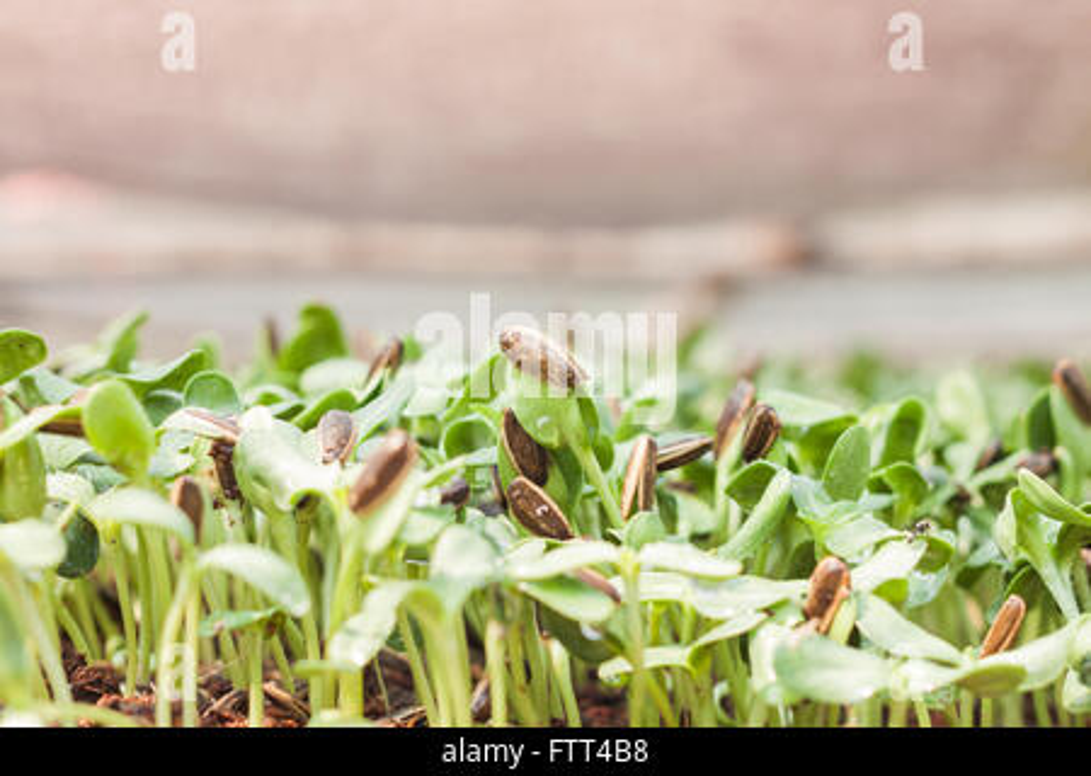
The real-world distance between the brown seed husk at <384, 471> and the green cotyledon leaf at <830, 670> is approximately 0.062 metres.
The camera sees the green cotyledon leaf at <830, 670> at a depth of 0.170 metres.
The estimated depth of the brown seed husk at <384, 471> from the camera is 0.174 metres.
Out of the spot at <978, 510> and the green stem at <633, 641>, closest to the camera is the green stem at <633, 641>.
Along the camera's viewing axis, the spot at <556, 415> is 0.200 metres out.
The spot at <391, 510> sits 0.173 metres from the camera.
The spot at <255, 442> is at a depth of 0.189 metres.
